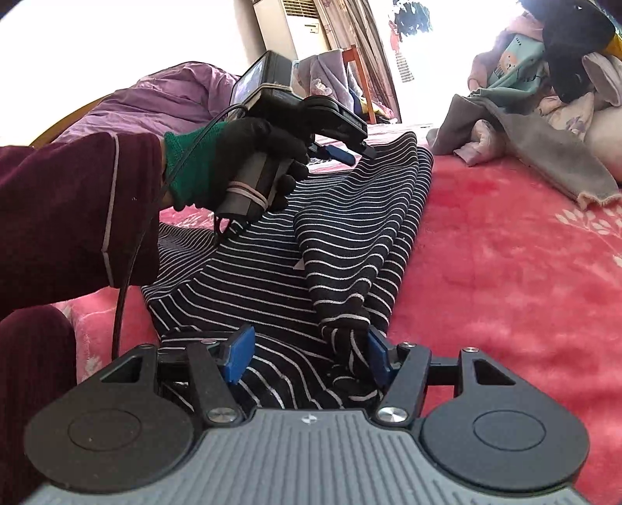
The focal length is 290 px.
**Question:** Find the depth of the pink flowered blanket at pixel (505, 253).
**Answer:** 19.3 cm.

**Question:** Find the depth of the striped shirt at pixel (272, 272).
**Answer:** 25.9 cm.

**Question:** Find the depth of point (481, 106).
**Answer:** 36.0 cm.

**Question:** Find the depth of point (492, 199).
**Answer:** 26.6 cm.

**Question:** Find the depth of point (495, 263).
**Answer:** 18.8 cm.

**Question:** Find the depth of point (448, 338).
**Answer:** 15.2 cm.

